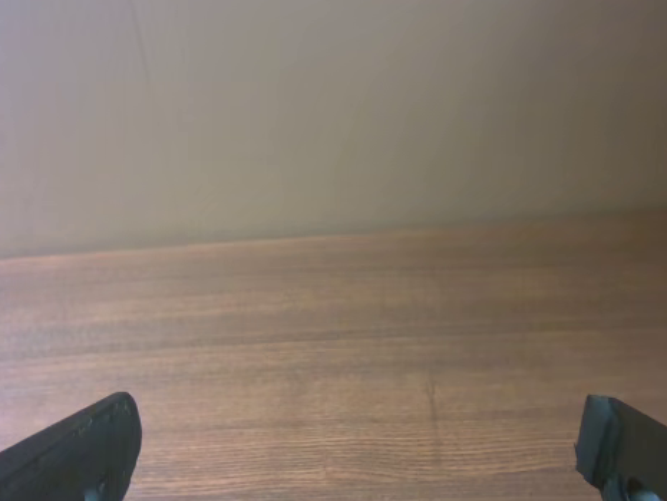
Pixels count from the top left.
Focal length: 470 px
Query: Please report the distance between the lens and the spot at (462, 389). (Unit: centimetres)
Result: I'd estimate 35.1 cm.
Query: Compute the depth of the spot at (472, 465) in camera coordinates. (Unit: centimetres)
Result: Close to 29.1 cm.
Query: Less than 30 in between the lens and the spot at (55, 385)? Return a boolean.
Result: True
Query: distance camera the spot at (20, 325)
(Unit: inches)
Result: I'd estimate 19.8 in.
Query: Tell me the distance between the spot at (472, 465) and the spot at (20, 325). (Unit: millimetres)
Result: The distance is about 466 mm.
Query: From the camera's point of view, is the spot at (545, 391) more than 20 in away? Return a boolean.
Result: False
